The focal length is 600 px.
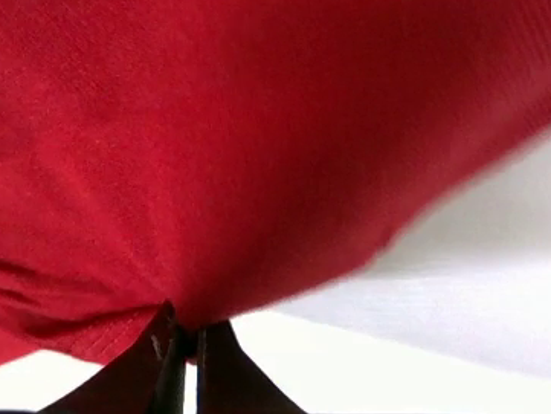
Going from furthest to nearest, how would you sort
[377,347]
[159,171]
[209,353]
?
[377,347] > [159,171] > [209,353]

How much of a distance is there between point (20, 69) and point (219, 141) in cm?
4.3

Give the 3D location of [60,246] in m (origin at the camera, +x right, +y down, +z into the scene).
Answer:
(-0.055, 0.010, 0.148)

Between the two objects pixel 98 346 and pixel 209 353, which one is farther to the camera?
pixel 98 346

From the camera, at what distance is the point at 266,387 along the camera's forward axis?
0.286 ft

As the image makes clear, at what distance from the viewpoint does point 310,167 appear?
11.6 cm

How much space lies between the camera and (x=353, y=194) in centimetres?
11.7

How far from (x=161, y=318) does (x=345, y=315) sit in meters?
0.046

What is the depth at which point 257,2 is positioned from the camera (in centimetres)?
10.2

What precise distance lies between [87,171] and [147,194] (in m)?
0.014

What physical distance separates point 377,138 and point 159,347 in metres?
0.054

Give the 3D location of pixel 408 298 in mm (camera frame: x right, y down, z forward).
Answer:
(29, 20, 135)

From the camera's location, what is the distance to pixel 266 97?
11.2 cm

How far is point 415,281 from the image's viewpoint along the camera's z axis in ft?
0.429

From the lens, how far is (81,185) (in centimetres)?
13.2

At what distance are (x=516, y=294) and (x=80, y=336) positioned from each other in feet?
0.372

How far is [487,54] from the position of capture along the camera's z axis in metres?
0.098

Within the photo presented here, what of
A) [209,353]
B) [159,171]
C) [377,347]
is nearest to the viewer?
[209,353]

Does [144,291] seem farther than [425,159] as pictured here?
Yes

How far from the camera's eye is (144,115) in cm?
11.9

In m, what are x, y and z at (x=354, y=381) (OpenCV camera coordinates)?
(0.020, 0.045, 0.157)

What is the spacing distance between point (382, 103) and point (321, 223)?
0.092 ft
